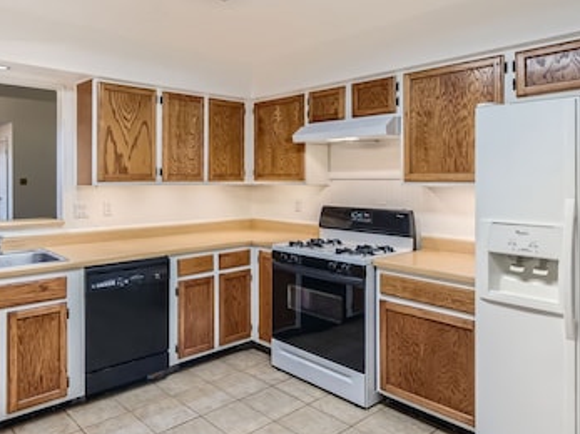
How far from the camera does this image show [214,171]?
148 inches

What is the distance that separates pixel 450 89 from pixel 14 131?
393 centimetres

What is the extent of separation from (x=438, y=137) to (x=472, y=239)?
71 cm

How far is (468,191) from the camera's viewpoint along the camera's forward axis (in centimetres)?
322

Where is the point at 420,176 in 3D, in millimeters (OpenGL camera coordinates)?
(782, 277, -3073)

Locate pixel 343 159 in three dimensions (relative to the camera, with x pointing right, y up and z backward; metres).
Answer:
(0.39, 0.48, -3.79)

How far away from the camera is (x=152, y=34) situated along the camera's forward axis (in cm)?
297

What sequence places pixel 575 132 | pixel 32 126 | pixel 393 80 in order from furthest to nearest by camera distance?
1. pixel 32 126
2. pixel 393 80
3. pixel 575 132

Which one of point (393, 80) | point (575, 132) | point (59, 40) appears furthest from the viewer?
point (393, 80)

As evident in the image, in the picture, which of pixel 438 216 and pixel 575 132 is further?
pixel 438 216

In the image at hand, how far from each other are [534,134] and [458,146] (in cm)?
68

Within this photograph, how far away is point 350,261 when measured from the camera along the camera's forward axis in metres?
3.00

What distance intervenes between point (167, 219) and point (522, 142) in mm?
2629

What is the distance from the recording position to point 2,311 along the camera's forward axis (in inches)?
89.9

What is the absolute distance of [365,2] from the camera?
267 cm

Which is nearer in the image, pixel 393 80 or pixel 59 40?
pixel 59 40

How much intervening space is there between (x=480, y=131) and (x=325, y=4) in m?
1.12

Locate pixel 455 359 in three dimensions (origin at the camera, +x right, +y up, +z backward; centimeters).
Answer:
(83, -74, -273)

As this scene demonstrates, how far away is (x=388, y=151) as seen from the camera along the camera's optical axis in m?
3.55

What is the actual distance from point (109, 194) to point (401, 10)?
2.42 meters

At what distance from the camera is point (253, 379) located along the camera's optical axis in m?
3.29

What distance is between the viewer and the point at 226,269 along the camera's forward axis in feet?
11.5

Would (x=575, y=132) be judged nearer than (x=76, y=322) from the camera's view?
Yes
